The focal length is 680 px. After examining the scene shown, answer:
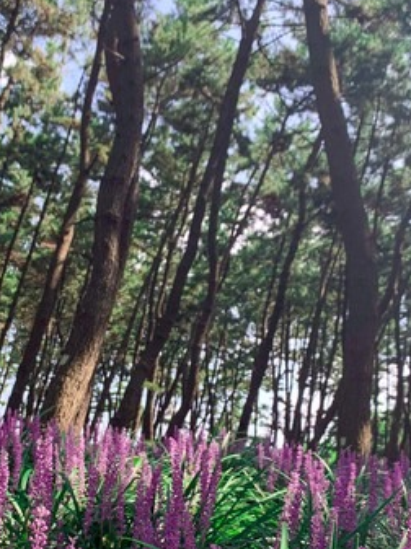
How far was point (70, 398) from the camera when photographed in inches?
255

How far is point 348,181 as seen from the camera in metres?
8.77

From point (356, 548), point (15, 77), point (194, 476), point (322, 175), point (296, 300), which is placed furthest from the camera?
point (296, 300)

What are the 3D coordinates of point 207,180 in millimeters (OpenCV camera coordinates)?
(33, -2008, 15185)

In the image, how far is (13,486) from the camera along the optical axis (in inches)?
144

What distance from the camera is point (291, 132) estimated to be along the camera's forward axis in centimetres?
2198

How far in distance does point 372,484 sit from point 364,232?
5049 mm

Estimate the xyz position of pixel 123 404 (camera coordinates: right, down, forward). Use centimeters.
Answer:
(-121, 192, 988)

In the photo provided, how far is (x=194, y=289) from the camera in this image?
30.4 metres

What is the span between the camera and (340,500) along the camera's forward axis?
3.33m

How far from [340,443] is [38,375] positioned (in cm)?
2588

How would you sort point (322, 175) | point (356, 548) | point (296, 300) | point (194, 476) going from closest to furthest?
point (356, 548) < point (194, 476) < point (322, 175) < point (296, 300)

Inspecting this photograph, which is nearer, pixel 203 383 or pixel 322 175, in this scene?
pixel 322 175

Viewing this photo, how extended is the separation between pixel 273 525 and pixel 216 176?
11137 millimetres

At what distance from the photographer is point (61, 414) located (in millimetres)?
6369

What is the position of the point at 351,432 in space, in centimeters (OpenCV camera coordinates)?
(168, 182, 785)

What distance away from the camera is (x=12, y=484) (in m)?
3.72

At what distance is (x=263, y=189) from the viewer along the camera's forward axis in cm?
2483

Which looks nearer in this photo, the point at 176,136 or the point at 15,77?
the point at 15,77

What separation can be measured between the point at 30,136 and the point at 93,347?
16382 millimetres

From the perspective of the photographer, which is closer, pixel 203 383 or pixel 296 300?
pixel 296 300

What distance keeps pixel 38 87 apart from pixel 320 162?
896 centimetres

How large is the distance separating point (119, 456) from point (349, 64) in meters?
16.4
